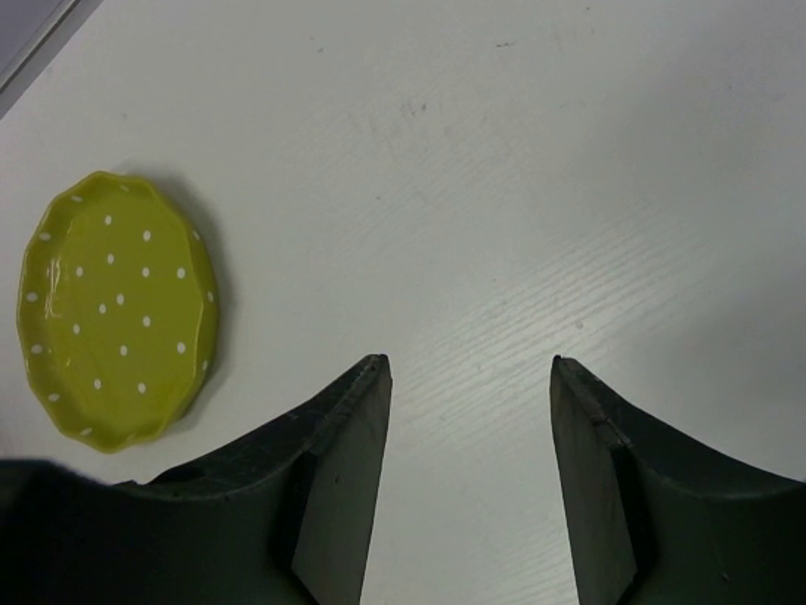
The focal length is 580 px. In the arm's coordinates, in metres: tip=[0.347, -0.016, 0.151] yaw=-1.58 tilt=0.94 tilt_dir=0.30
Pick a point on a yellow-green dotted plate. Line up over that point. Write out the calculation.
Yellow-green dotted plate: pixel (118, 312)
Spot straight below the gripper: (591, 333)
Offset right in the image ≈ -0.336 m
Offset up in the image ≈ 0.011 m
Image right, in the arm's axes = (cos(yaw), sin(yaw)) = (cos(-1.58), sin(-1.58)) = (-0.009, -1.000)
Image up, in the arm's axes = (-sin(yaw), cos(yaw)) = (1.000, -0.009)
Move = offset right · image right + offset up · image up = -0.336 · (-0.009, -1.000) + 0.011 · (1.000, -0.009) = (0.014, 0.336) m
Target = tip + move = (0.347, -0.016) + (0.014, 0.336) = (0.361, 0.320) m
Length of the move = √(0.014² + 0.336²) = 0.336 m
Already lined up (within 0.02 m)? 0.336 ≥ 0.02, so no
